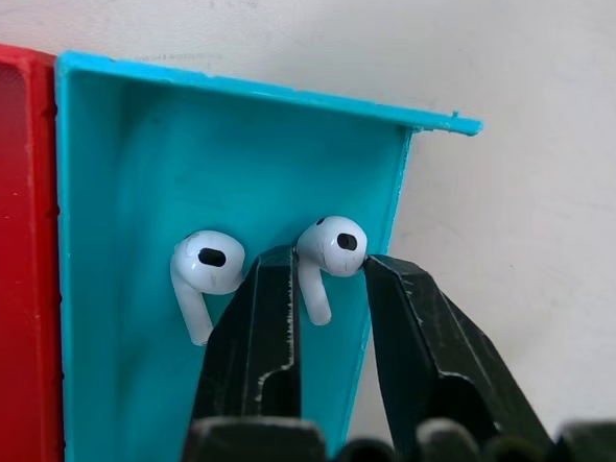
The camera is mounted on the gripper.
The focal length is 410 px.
From the camera's viewpoint, the closer of the point at (x=607, y=382) and the point at (x=246, y=268) is the point at (x=246, y=268).
The blue tray near (x=131, y=195) is at a depth of 9.8 cm.
The camera depth at the point at (x=251, y=207) is 10.6 cm.
The real-world distance between the blue tray near (x=131, y=195) and the point at (x=314, y=77) is approximately 5.6 cm.
Along the camera's viewing axis, the point at (x=548, y=191) is 13.3 cm out.
